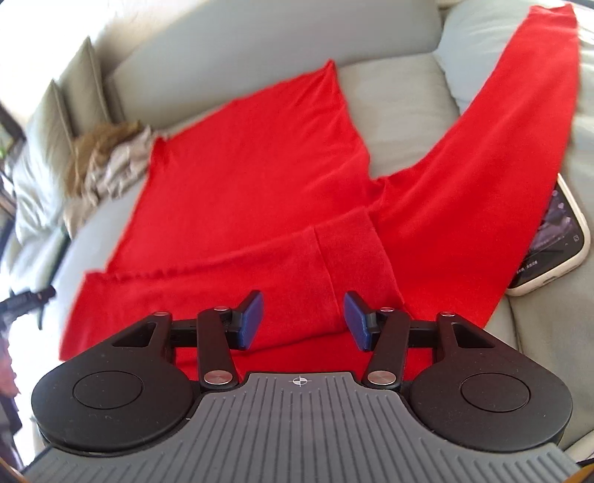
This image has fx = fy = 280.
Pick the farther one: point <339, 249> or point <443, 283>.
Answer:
point <339, 249>
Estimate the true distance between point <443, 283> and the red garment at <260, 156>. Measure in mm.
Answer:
268
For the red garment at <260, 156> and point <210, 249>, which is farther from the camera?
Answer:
red garment at <260, 156>
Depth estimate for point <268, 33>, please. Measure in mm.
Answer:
435
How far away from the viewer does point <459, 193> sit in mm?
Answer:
179
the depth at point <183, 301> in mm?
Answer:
230
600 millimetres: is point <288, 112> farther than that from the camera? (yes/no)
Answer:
No
